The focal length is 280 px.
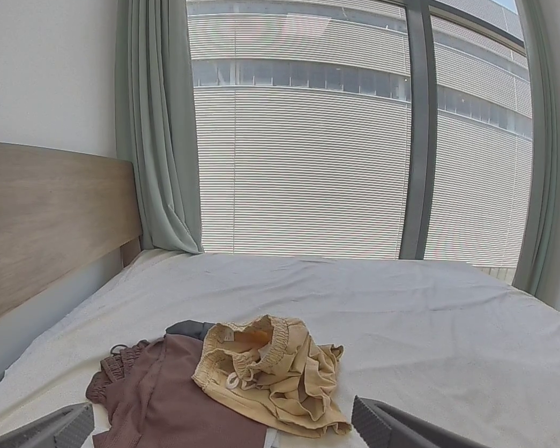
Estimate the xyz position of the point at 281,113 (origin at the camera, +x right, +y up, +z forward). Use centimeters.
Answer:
(2.3, 60.7, 152.6)

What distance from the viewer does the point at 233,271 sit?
1139mm

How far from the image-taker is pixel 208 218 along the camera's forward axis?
59.04 inches

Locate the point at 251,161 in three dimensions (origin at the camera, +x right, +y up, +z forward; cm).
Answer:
(-14.8, 34.3, 151.9)

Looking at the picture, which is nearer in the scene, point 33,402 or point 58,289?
point 33,402

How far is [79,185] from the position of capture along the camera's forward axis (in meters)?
0.781

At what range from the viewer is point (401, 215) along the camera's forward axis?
176.2cm

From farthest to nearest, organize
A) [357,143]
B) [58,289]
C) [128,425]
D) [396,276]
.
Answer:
[357,143]
[396,276]
[58,289]
[128,425]

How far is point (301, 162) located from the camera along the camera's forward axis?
5.191 feet

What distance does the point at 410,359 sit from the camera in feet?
1.974

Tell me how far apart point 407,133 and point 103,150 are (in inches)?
66.76

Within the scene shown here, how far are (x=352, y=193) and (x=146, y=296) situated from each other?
1291 millimetres

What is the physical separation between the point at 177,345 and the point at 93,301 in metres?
0.432

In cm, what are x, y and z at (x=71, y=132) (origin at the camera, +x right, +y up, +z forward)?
(-70.5, 35.4, 79.0)

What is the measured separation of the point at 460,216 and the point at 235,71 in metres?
1.594

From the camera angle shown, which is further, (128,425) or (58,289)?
(58,289)

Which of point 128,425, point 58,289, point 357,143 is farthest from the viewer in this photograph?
point 357,143

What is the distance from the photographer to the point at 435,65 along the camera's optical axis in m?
1.523

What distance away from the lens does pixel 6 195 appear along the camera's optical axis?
1.446 feet

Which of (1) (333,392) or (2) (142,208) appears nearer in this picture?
(1) (333,392)

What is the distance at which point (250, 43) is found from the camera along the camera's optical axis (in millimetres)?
1442

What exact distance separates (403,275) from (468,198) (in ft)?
2.800

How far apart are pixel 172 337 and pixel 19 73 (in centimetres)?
80.8
